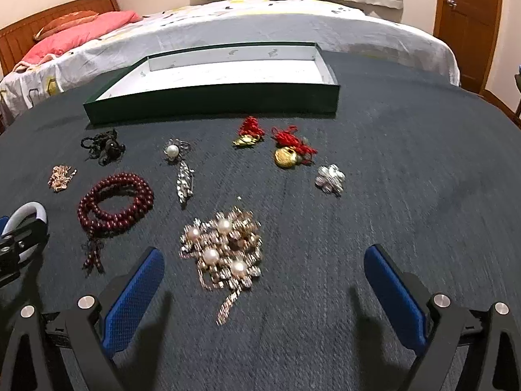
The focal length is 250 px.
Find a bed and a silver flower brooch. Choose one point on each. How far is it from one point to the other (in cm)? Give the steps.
Bed: at (221, 23), depth ~ 54.1 cm
Silver flower brooch: at (330, 178), depth ~ 17.6 cm
Difference in the image plane ~ 43.5 cm
Depth difference = 54.1 - 17.6 = 36.5 cm
Straight-line distance = sqrt(difference in the image plane**2 + depth difference**2) = sqrt(43.5**2 + 36.5**2) = 56.8 cm
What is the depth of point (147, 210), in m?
0.17
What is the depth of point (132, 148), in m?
0.23
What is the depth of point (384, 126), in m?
0.24
